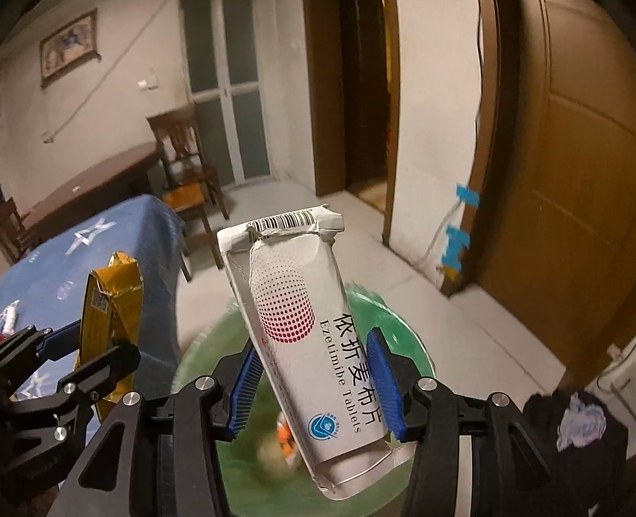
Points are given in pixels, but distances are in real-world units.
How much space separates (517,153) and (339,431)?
110.3cm

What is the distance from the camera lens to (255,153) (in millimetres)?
2319

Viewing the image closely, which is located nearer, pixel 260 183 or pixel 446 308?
pixel 446 308

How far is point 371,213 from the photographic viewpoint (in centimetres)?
184.9

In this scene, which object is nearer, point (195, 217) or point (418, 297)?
point (418, 297)

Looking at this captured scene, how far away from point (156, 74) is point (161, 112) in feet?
1.170

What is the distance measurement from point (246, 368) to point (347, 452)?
0.057 metres

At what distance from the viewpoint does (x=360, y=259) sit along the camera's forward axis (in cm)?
145.1

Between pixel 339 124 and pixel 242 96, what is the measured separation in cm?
93.0

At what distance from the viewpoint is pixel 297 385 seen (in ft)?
0.298

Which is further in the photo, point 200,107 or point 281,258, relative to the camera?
point 200,107

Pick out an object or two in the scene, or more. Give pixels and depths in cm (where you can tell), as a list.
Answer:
- green bag (372,317)
- torn white tablet box (305,334): 9.4 cm
- floor (500,338): 94.3 cm
- wooden chair (183,157): 186.3 cm
- gold pack (111,301)
- closed brown door (578,183)

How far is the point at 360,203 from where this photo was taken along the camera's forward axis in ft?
6.526

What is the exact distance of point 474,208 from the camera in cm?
86.1

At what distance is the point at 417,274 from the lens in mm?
1319

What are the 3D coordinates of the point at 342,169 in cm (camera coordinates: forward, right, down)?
(212.8, 21.1, -76.3)

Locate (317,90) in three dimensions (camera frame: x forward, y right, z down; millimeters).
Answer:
(1595, -4, -1221)

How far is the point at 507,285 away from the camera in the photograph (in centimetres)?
97.5
